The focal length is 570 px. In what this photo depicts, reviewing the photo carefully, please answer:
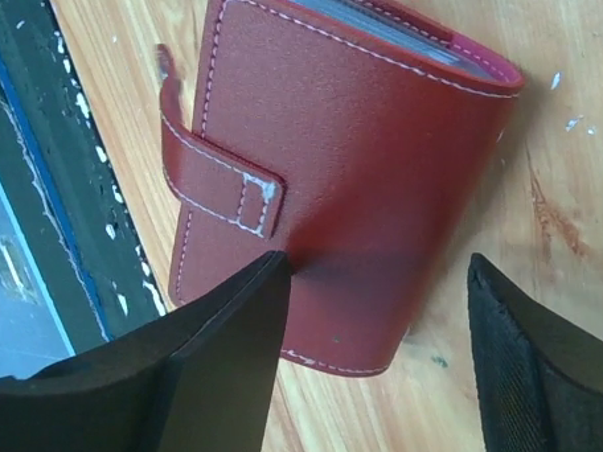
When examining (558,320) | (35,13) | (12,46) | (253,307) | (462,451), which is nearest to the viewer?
(558,320)

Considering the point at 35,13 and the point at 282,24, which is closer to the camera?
the point at 282,24

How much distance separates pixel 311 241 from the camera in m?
0.148

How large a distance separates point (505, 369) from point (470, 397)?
0.330 feet

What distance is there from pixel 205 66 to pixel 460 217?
71mm

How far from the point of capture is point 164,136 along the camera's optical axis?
0.153 metres

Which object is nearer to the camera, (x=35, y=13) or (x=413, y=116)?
(x=413, y=116)

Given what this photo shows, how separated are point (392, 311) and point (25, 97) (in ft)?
0.782

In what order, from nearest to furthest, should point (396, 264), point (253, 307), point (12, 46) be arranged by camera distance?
1. point (253, 307)
2. point (396, 264)
3. point (12, 46)

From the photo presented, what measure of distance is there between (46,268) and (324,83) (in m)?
0.292

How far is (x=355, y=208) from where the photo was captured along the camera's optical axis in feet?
0.452

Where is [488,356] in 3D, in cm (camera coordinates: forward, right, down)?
(10.4, 3.5, 2.5)

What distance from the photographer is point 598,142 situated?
12.2 centimetres

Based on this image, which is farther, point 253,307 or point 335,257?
point 335,257

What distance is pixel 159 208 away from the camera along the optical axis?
262mm

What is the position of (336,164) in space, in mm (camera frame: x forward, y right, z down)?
(132, 9, -14)

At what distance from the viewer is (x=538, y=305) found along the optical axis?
0.099m

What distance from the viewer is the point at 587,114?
121 millimetres

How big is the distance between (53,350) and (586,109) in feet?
1.260

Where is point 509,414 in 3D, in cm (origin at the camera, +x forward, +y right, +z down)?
(8.5, 3.2, 2.9)

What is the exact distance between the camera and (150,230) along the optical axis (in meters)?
0.275

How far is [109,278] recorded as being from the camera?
32.4 cm

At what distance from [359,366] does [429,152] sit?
74mm
